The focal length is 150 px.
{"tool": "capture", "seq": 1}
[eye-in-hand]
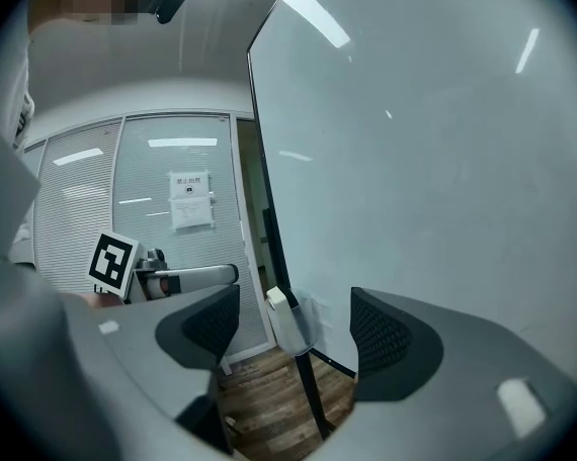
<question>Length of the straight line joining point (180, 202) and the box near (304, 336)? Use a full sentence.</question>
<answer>The real-world distance between point (180, 202) and the box near (304, 336) is approximately 1275 millimeters.</answer>
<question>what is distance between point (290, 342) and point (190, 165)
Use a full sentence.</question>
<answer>The straight-line distance between point (290, 342) and point (190, 165) is 1427 millimeters.</answer>
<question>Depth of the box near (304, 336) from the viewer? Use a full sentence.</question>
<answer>From where the picture was taken, the box near (304, 336) is about 228 millimeters away.</answer>
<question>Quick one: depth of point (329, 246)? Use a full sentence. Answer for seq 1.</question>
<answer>The estimated depth of point (329, 246) from the camera is 204 millimeters.</answer>
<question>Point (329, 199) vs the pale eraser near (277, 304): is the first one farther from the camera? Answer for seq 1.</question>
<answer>No</answer>
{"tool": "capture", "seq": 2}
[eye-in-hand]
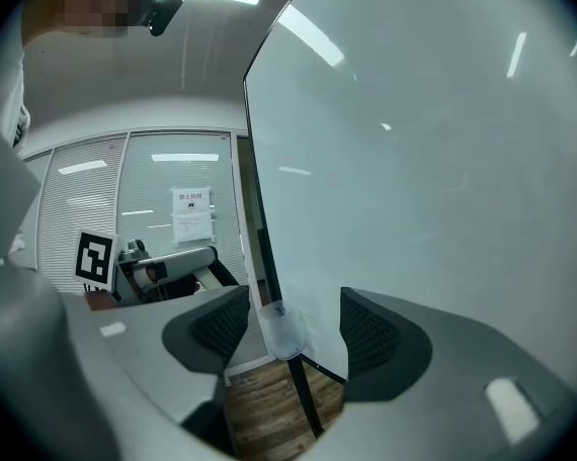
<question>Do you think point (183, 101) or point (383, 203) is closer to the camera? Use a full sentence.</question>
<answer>Point (183, 101) and point (383, 203) differ in depth, and the closer of them is point (383, 203).</answer>
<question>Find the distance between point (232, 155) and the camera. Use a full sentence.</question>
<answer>Point (232, 155) is at a depth of 1392 millimeters.</answer>
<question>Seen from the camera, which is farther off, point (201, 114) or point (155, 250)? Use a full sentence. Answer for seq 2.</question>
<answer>Depth comparison of point (201, 114) and point (155, 250): the farther is point (201, 114).</answer>
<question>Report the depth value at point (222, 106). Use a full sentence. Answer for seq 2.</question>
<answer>The z-distance from the camera to point (222, 106) is 1402 millimeters.</answer>
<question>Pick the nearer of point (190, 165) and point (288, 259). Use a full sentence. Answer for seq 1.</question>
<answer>Of point (190, 165) and point (288, 259), the shallower in depth is point (288, 259).</answer>
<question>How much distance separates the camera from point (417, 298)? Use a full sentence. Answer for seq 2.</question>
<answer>The camera is separated from point (417, 298) by 115 millimeters.</answer>
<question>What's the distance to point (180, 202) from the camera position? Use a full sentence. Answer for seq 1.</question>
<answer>The camera sees point (180, 202) at a depth of 1064 millimeters.</answer>
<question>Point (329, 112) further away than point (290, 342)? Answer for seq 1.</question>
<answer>No</answer>
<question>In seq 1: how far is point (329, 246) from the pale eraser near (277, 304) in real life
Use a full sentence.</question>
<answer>Going straight from the pale eraser near (277, 304) to point (329, 246) covers 117 millimeters.</answer>
